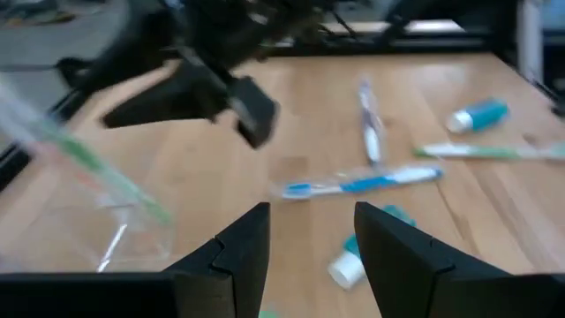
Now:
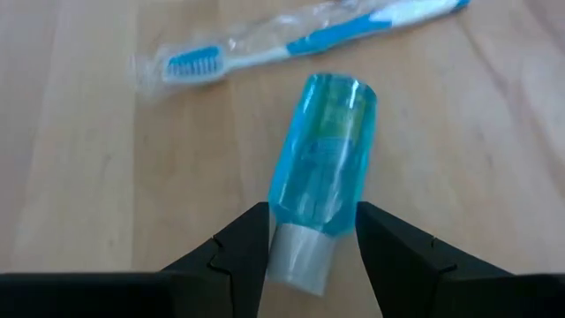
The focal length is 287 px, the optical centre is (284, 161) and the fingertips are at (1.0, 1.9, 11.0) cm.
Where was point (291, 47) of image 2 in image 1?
[343, 187]
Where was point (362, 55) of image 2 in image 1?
[382, 195]
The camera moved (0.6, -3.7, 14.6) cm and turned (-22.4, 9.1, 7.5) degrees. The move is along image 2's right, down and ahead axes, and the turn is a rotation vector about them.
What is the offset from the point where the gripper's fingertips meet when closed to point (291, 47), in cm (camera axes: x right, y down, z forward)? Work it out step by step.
In image 1: (343, 187)
Lens distortion: small
Corrected for the turn = (343, 187) rotated by (22.4, -9.1, -7.5) degrees = (293, 67)
Parallax in y = 67 − 47 = 20 px
Pixels from centre = 67 − 161 = -94 px
Depth = (focal length × move down − pixels from centre × move ahead) ÷ parallax = (287 × (-3.7) − (-94) × 14.6) ÷ 20 = (-1061.9 − (-1372.4)) ÷ 20 = 310.5 ÷ 20 = 15.5 cm
Right of the camera = (x − centre x) × depth ÷ focal length = (291 − 284) × 15.5 ÷ 287 = 0.4 cm
Down from the camera = (y − centre y) × depth ÷ focal length = (47 − 161) × 15.5 ÷ 287 = -6.2 cm
Offset = (right, down, depth) − fingertips = (0.4, -6.2, 15.5) − (1.0, 1.9, 11.0) = (-0.6, -8.1, 4.5) cm
If I closed now, would that point be between the fingertips? no
